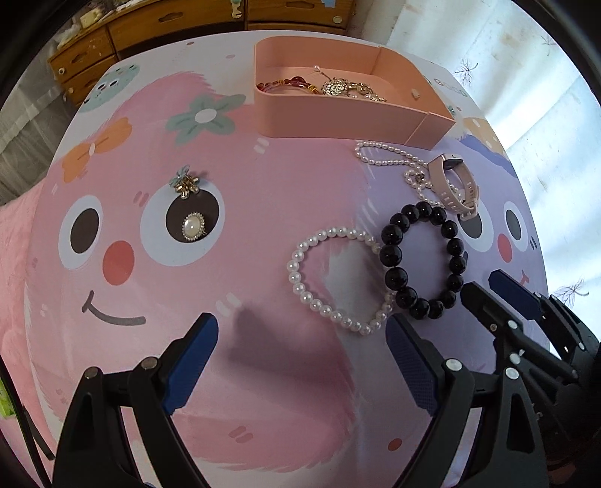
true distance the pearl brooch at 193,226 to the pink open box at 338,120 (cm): 13.5
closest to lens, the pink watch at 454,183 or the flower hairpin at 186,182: flower hairpin
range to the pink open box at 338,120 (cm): 15.9
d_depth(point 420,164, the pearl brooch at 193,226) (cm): 4.1
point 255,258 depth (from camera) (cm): 14.8
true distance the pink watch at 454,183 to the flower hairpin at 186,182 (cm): 24.5
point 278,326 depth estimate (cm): 13.9
